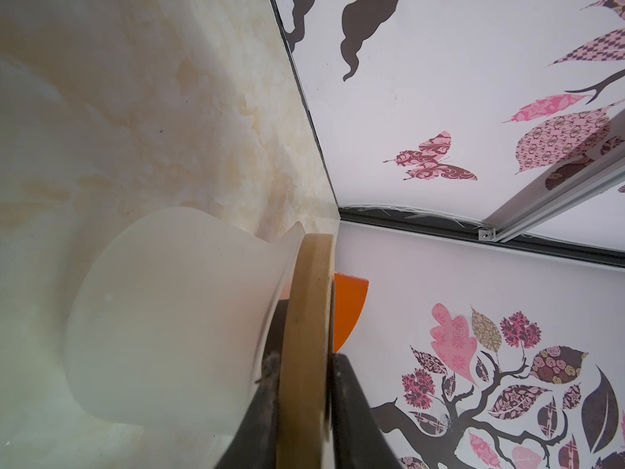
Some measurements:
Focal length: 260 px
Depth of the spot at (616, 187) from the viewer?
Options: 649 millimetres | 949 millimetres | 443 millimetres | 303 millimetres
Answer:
443 millimetres
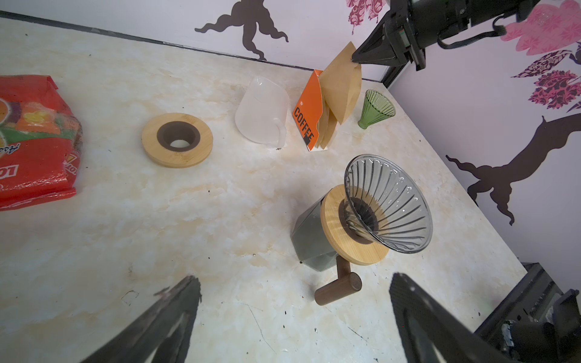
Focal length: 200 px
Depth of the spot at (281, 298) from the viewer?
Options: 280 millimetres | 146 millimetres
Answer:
280 millimetres
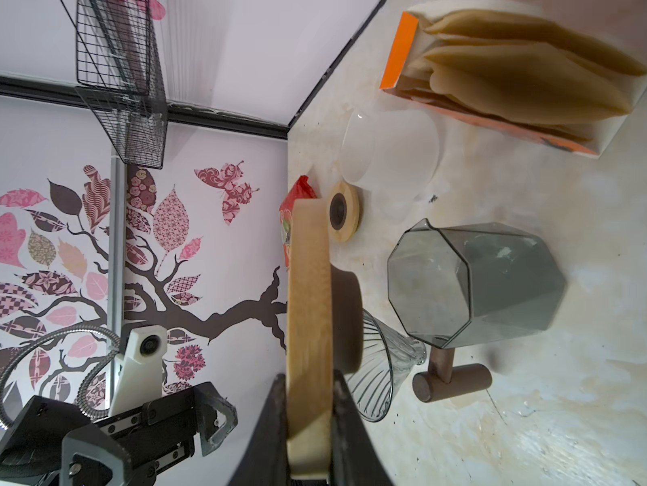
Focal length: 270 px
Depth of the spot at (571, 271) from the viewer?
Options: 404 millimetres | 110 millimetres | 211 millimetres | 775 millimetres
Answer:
211 millimetres
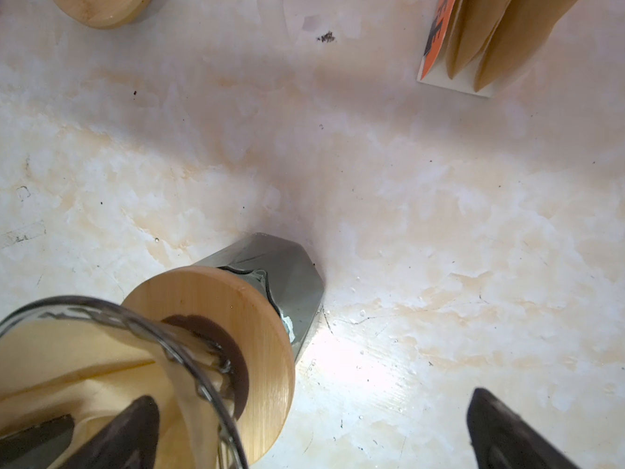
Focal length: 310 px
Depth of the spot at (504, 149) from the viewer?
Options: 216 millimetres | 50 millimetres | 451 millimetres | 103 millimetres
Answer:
216 millimetres
